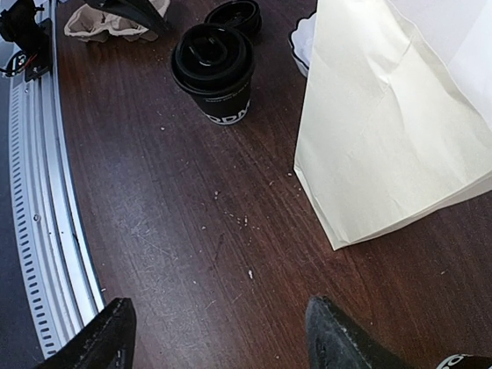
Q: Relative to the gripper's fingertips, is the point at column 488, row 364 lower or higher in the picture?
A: lower
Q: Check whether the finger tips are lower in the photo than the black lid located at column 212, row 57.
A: yes
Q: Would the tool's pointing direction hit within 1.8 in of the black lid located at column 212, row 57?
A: no
